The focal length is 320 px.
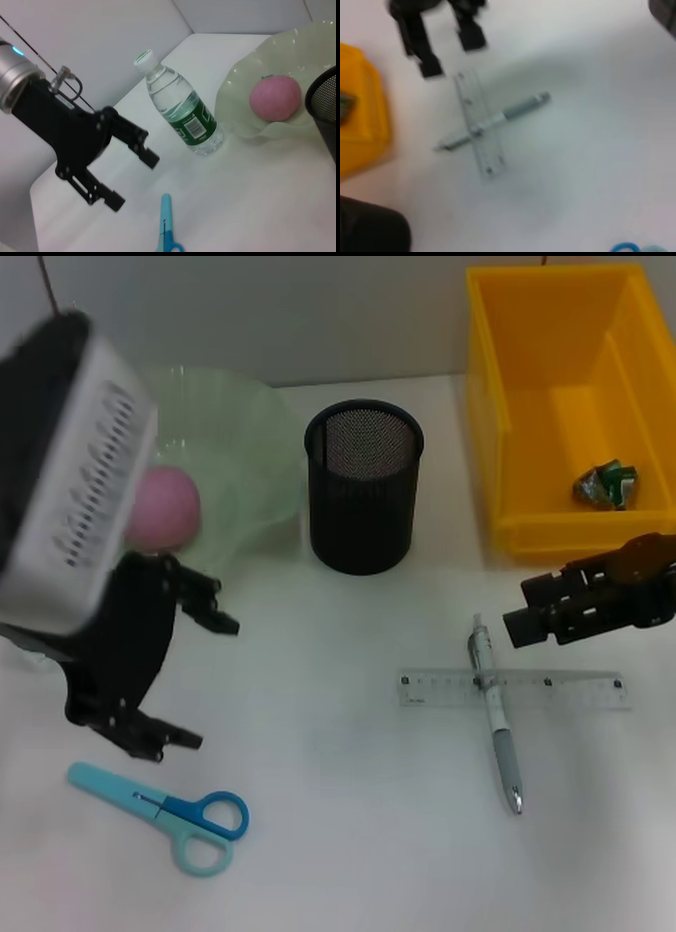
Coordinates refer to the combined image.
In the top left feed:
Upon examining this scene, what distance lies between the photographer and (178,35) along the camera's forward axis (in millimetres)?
885

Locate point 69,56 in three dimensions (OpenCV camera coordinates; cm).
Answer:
(-25.5, -17.7, 80.5)

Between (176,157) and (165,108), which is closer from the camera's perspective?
(165,108)

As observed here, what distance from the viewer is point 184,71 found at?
0.746 m

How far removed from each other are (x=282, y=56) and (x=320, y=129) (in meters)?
0.236

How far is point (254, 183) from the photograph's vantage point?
0.398 metres

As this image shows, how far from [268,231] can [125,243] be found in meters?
0.213

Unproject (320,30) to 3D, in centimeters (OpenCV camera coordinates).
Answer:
(21.4, -13.8, 46.2)

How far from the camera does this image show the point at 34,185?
790mm

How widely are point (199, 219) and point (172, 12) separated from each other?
615mm

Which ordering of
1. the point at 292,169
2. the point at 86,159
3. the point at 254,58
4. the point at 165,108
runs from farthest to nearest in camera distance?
the point at 254,58, the point at 165,108, the point at 292,169, the point at 86,159

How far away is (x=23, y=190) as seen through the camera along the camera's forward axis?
820 mm

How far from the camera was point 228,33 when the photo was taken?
75.3cm

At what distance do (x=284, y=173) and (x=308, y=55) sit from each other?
7.91 inches

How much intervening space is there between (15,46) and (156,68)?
0.491 m

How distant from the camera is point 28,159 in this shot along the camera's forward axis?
0.810m

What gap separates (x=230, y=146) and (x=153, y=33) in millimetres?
498

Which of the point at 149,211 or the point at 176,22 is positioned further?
the point at 176,22

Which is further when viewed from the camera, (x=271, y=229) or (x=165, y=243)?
(x=165, y=243)

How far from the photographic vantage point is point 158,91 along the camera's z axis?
0.435 m

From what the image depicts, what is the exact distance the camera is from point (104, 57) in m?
0.838

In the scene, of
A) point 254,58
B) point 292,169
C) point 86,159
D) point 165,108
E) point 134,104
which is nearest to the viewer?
point 86,159

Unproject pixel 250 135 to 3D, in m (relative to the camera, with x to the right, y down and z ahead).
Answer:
(0.097, 0.011, 0.392)
